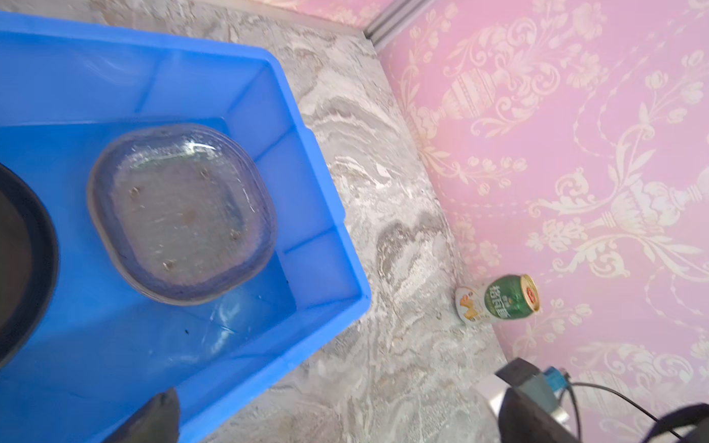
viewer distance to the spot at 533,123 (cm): 60.0
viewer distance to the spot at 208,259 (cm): 29.9
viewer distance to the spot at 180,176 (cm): 30.5
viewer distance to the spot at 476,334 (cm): 61.3
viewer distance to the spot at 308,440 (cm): 33.3
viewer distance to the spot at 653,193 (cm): 53.1
